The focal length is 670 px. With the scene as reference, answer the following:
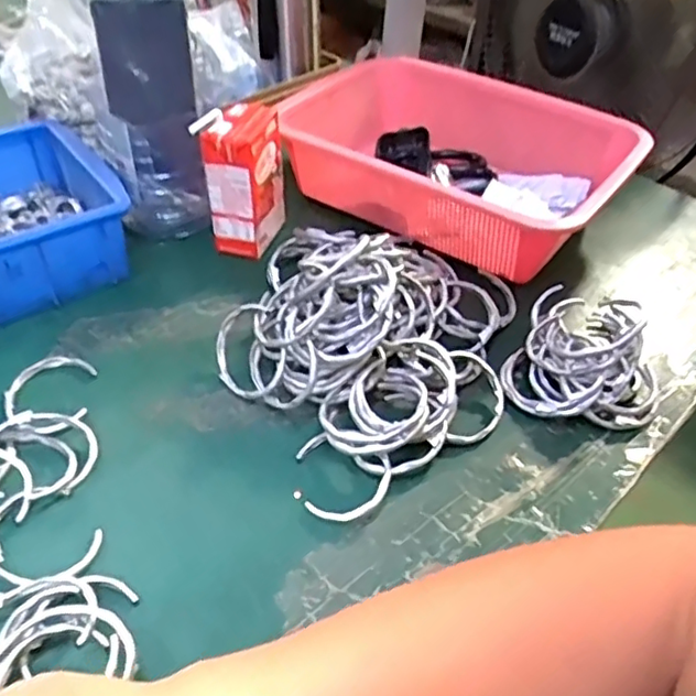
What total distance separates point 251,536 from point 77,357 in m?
0.193

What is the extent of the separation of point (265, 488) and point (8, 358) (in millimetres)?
218

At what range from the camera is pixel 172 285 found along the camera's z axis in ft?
1.797

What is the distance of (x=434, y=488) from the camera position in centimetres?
40.8

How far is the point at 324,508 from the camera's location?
15.47 inches

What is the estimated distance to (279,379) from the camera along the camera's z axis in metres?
0.448

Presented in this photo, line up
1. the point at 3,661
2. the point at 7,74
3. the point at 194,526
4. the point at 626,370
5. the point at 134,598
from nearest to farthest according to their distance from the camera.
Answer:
1. the point at 3,661
2. the point at 134,598
3. the point at 194,526
4. the point at 626,370
5. the point at 7,74

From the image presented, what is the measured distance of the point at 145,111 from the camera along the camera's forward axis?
21.99 inches

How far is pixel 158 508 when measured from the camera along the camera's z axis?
0.394 meters

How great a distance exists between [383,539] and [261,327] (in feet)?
0.557

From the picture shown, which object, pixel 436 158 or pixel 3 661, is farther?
pixel 436 158

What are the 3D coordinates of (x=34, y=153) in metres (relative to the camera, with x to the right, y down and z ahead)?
(-0.278, -0.172, 0.596)

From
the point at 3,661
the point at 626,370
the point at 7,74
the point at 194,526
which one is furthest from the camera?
the point at 7,74

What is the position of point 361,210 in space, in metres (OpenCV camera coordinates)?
(0.012, -0.124, 0.605)

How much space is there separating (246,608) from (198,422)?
0.134 meters

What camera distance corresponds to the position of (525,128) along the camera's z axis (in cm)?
65.5

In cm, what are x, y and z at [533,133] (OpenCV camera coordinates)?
(18.0, -20.8, 65.2)

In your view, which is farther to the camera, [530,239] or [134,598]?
[530,239]

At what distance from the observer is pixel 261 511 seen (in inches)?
15.53

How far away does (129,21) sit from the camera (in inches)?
20.68

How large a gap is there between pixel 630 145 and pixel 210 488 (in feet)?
1.463

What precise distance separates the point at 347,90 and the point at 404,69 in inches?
2.63

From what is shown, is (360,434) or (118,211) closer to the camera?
(360,434)
